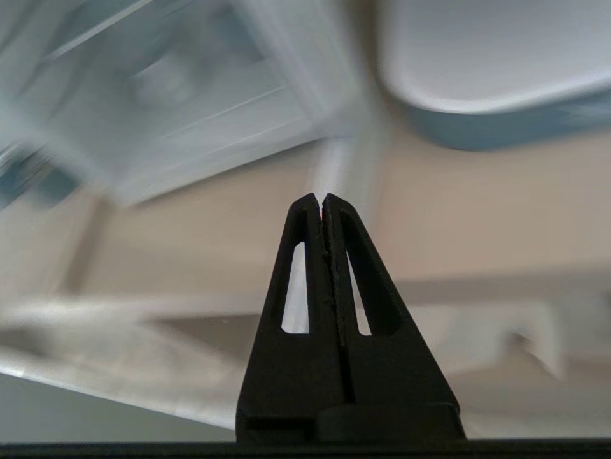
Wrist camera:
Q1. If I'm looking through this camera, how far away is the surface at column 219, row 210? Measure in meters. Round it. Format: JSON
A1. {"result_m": 0.53}

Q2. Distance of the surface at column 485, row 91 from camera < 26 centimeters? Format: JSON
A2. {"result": false}

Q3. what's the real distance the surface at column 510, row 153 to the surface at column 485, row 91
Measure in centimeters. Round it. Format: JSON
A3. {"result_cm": 6}

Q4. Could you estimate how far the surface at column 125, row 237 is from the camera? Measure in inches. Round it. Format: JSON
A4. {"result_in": 24}

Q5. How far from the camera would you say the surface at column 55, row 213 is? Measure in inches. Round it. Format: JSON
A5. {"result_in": 29}

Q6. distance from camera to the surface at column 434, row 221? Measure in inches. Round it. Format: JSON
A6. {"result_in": 15}

